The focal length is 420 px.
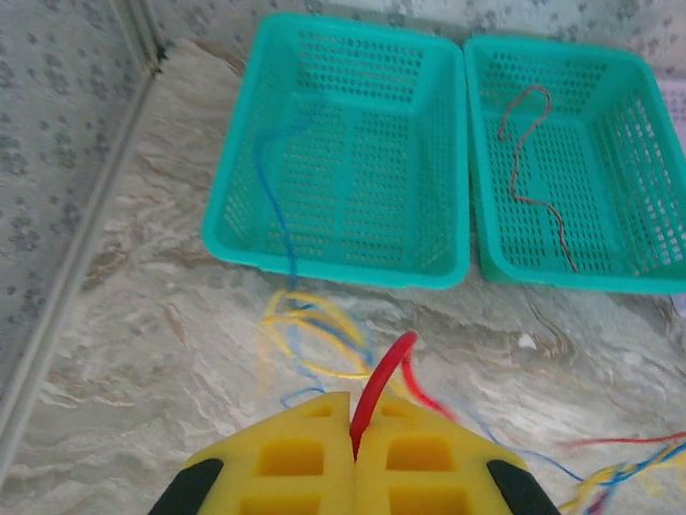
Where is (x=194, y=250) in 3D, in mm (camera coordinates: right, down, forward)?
(-184, -9, 504)

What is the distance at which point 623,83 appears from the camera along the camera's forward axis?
581 millimetres

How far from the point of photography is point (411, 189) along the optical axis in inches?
22.24

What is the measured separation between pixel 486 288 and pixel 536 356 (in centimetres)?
9.8

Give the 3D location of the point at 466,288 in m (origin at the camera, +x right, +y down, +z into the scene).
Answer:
(0.147, 0.037, 0.520)

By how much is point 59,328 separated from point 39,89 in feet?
0.856

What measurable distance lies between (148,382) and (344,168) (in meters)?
0.349

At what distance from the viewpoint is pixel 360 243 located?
0.527m

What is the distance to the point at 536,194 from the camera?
583mm

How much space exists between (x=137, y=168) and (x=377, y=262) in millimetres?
333

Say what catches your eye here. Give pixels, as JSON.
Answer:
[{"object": "blue cable", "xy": [288, 252]}, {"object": "red cable", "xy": [381, 376]}, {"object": "brownish cable", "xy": [517, 160]}]

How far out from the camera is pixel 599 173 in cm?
60.5

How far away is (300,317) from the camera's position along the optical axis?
0.484m

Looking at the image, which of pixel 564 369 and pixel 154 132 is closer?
pixel 564 369

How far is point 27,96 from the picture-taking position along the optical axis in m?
0.436

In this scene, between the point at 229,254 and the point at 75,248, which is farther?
the point at 75,248

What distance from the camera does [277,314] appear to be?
0.483 meters

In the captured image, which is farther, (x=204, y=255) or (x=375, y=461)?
(x=204, y=255)
